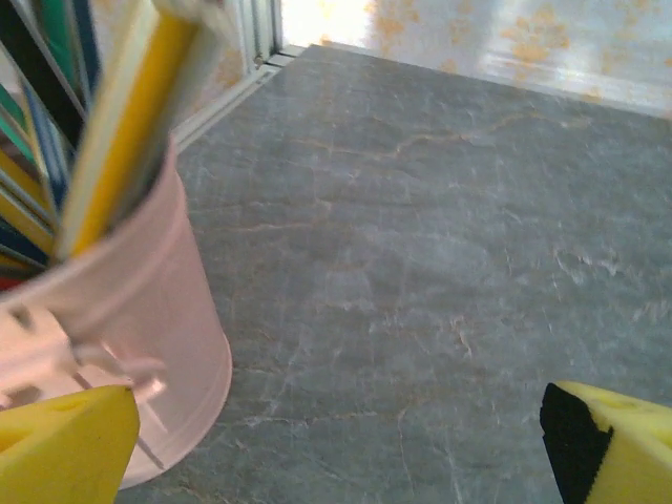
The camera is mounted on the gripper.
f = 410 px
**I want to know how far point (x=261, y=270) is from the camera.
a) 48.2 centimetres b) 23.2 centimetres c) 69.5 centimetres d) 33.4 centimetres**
b

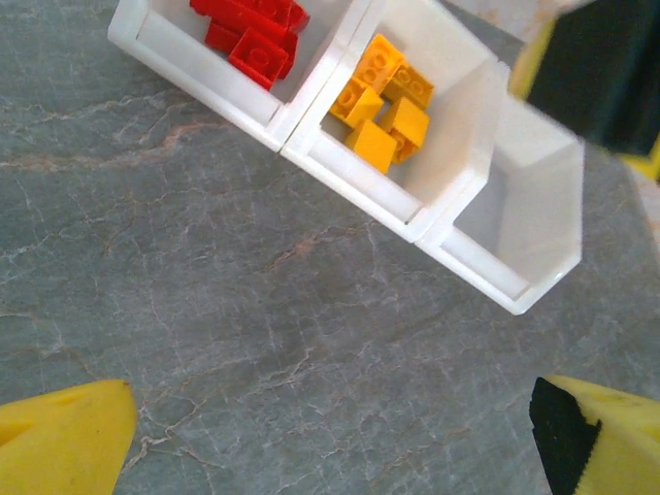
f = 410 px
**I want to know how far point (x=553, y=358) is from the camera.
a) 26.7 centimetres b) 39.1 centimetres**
b

